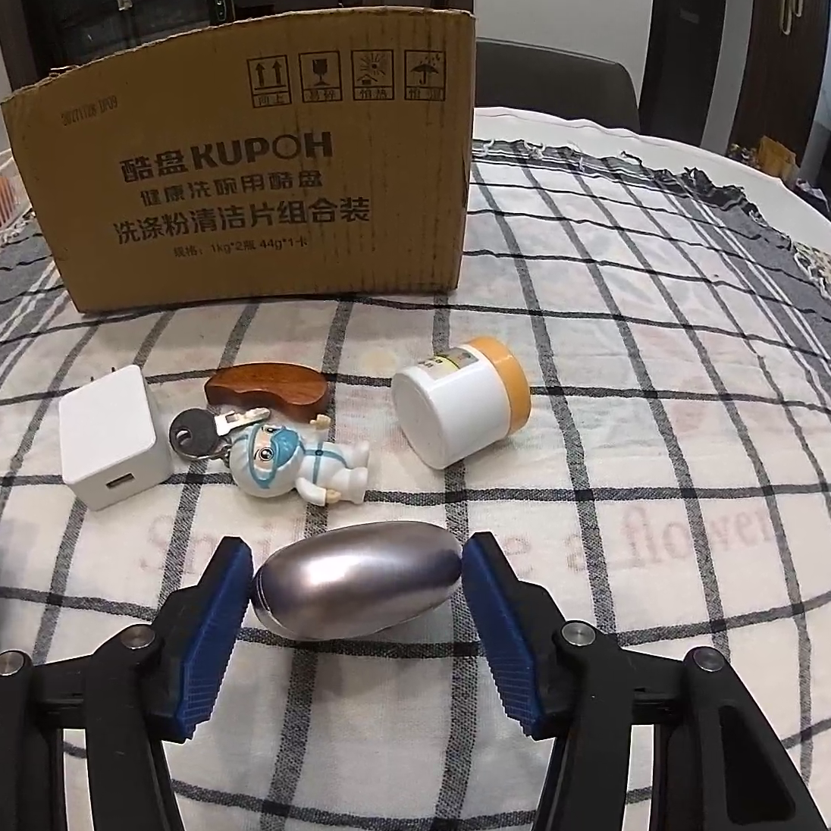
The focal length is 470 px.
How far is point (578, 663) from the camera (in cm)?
6.6
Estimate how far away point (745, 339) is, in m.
0.224
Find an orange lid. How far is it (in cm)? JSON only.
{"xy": [501, 384], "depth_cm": 15.8}
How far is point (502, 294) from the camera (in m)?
0.248
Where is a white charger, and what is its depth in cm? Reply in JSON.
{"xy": [110, 437], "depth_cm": 16.9}
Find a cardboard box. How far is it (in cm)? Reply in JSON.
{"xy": [258, 191], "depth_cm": 19.5}
